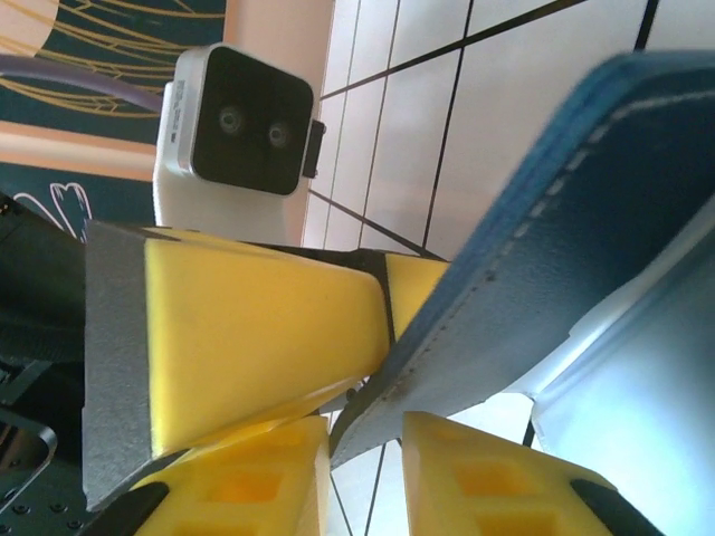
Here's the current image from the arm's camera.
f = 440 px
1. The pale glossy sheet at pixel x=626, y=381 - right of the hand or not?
Yes.
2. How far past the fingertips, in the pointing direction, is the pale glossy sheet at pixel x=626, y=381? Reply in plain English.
The forward distance from the fingertips along the gripper's axis to the pale glossy sheet at pixel x=626, y=381 is 2 cm.
